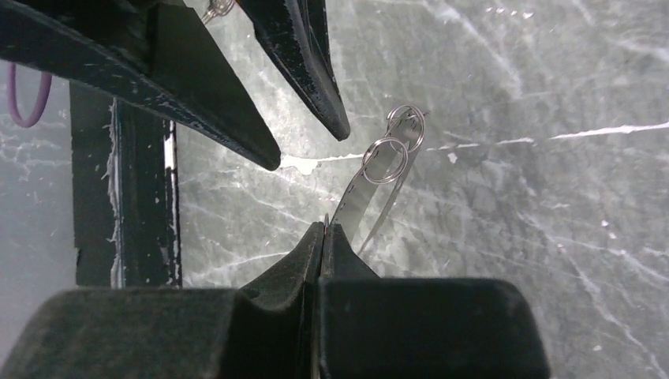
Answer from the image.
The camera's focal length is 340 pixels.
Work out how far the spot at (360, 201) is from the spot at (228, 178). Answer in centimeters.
12.6 centimeters

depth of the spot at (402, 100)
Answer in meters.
0.290 meters

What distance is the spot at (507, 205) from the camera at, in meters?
0.270 meters

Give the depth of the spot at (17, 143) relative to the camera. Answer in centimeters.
36.6 centimeters

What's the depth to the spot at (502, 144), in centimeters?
27.3 centimeters

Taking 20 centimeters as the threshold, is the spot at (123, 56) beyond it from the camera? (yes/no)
No

